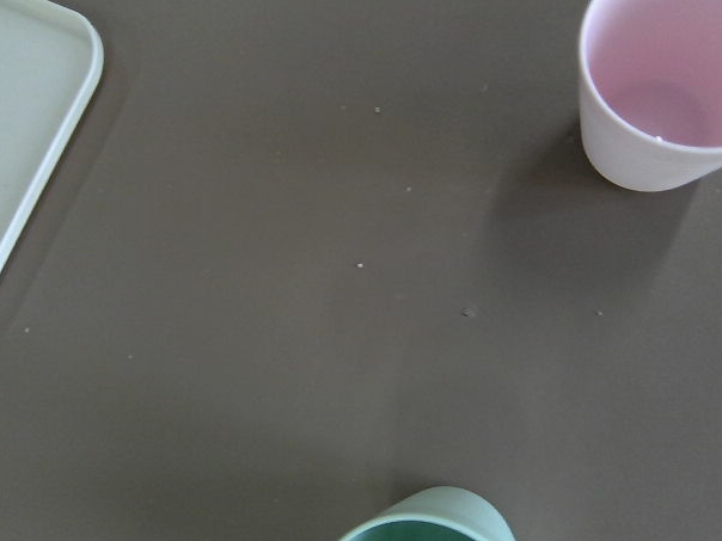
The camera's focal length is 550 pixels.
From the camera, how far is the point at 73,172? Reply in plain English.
In this image, the depth of the point at 73,172 is roughly 33.1 centimeters.
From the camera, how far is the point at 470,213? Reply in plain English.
In this image, the depth of the point at 470,213 is roughly 26.5 centimeters.
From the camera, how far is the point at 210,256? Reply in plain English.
In this image, the depth of the point at 210,256 is roughly 29.9 centimeters.
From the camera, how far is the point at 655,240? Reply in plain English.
In this image, the depth of the point at 655,240 is roughly 24.2 centimeters.
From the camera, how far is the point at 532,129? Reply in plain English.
In this image, the depth of the point at 532,129 is roughly 26.3 centimeters.
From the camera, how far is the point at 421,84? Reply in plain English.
In this image, the depth of the point at 421,84 is roughly 28.0 centimeters.
